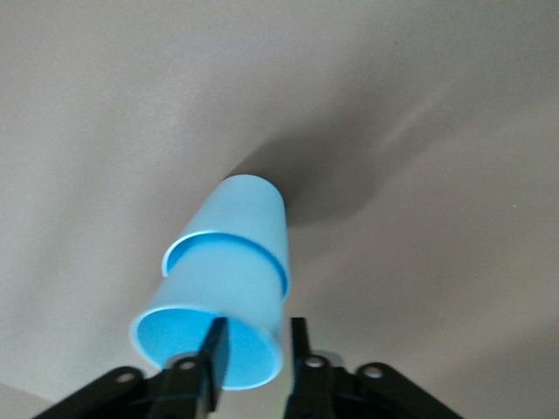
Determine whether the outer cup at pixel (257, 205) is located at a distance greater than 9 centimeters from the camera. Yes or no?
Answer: yes
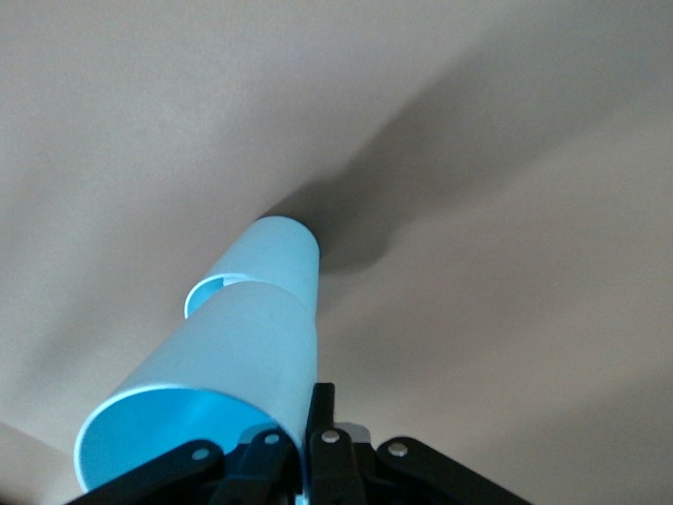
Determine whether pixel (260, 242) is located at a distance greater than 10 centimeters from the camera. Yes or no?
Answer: yes
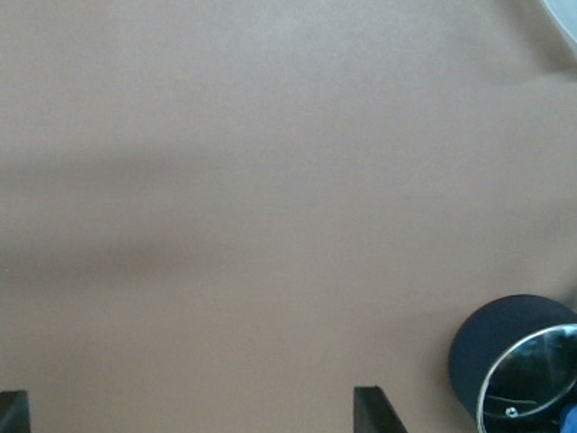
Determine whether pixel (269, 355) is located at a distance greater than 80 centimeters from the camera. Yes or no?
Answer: no
